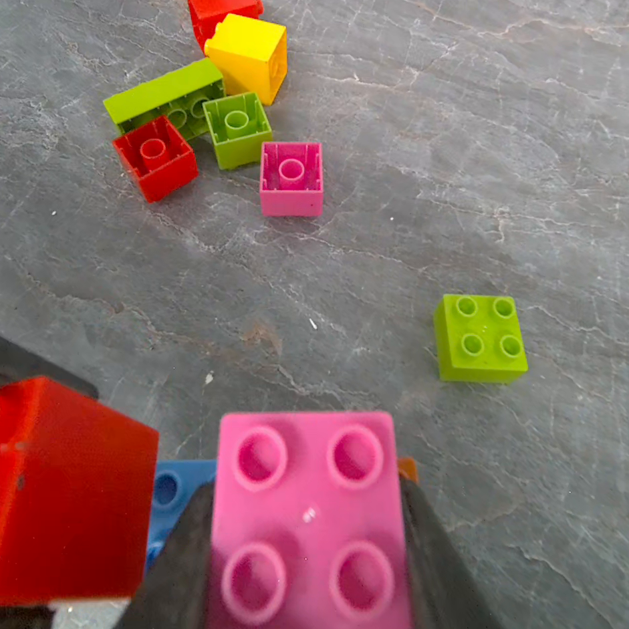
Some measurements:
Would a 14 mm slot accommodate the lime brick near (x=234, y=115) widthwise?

No.

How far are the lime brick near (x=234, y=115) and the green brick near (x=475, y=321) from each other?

161 mm.

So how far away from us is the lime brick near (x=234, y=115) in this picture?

251 mm.

